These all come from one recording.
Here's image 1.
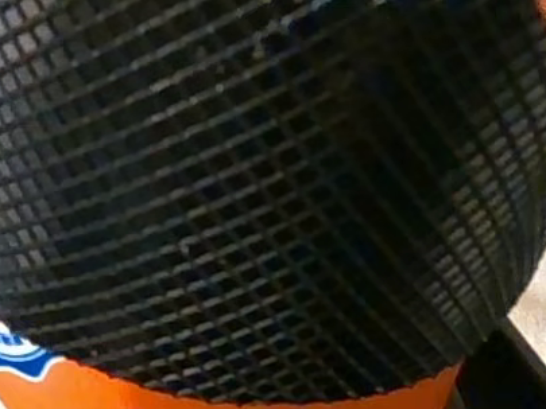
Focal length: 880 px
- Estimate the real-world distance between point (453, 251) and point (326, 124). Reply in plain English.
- I get 2.0 cm.
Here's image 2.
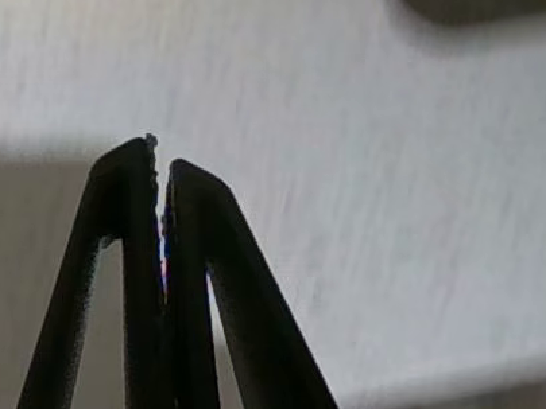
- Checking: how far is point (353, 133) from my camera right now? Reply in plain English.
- About 28.5 cm from the camera.
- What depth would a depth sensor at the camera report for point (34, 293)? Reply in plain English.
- About 24.8 cm.
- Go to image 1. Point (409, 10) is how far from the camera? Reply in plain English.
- 6.7 cm from the camera.
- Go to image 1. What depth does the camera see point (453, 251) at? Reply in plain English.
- 8.3 cm from the camera.
